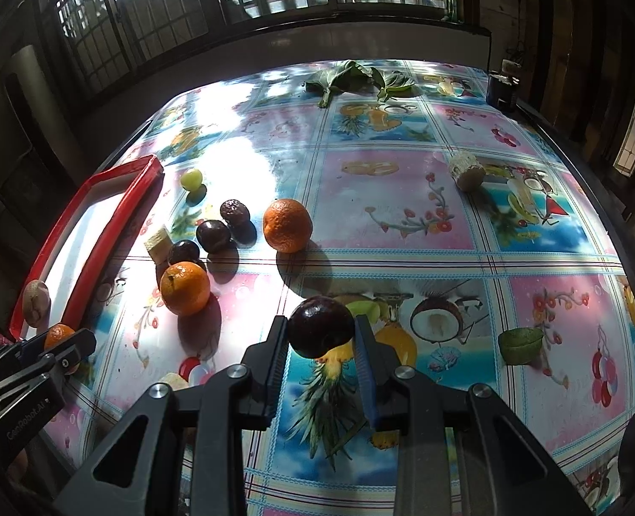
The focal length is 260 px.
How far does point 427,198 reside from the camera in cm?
20.0

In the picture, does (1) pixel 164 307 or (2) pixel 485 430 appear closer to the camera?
(2) pixel 485 430

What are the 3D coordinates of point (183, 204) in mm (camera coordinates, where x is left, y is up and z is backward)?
(142, 57, -247)

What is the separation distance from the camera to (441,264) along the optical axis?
0.163m

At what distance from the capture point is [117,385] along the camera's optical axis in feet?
0.452

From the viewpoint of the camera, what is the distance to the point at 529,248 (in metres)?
0.155

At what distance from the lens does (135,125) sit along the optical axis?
3.999 ft

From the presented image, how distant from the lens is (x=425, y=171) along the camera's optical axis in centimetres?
22.0

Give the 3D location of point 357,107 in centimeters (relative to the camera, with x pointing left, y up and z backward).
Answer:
(-5.6, 21.3, -32.2)

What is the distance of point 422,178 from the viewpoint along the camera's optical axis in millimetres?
215

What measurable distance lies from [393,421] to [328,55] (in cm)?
135.6

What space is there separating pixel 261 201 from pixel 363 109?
21.2 centimetres

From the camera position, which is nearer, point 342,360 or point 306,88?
point 342,360

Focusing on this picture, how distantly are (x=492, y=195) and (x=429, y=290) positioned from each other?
122 millimetres

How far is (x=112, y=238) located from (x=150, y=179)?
97 mm

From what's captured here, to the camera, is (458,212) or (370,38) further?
(370,38)

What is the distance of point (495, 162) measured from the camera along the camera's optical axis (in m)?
0.218

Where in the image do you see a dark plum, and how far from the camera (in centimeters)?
(320,326), 10.8 centimeters
